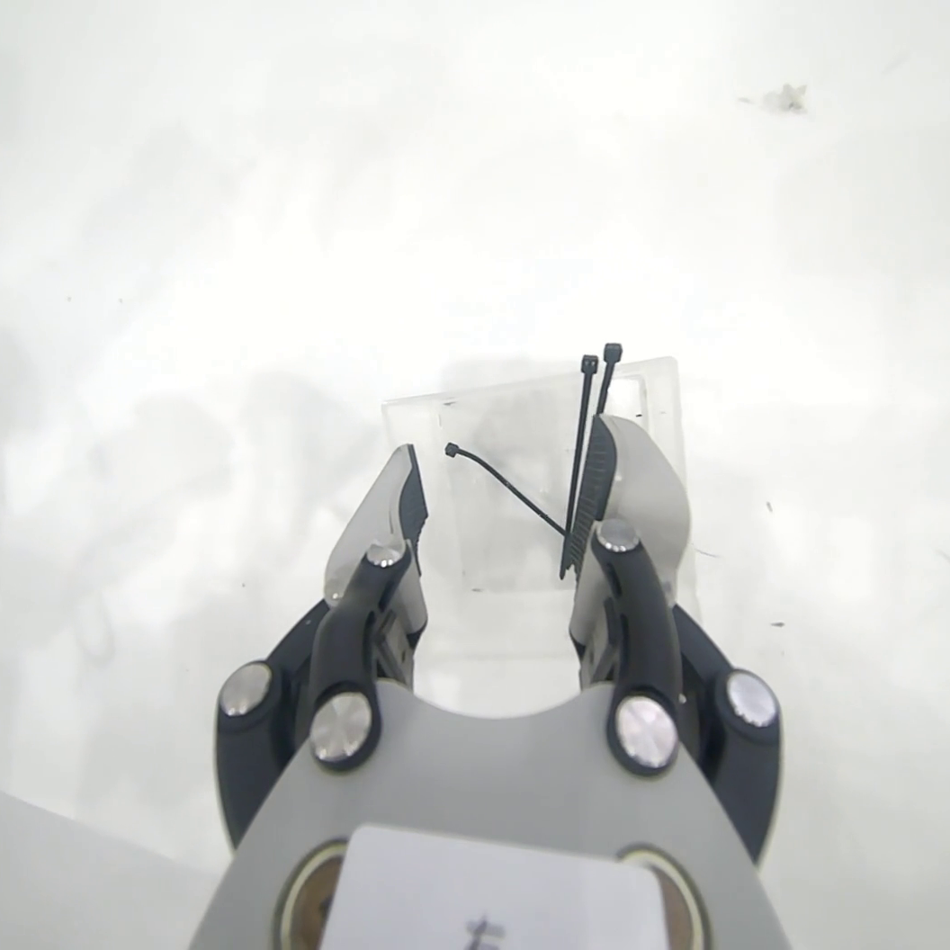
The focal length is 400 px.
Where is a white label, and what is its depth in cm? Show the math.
Location: (409, 889)
Edge pixels: (337, 887), (658, 887)
Size in pixels = 658 - 337 = 321 px
Physical size ≈ 3.4 cm
Depth = focal length · physical size / size in pixels = 400 · 3.4 / 321 = 4.2 cm
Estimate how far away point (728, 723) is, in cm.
6.4
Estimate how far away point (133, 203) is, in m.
0.191
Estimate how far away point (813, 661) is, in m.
0.153
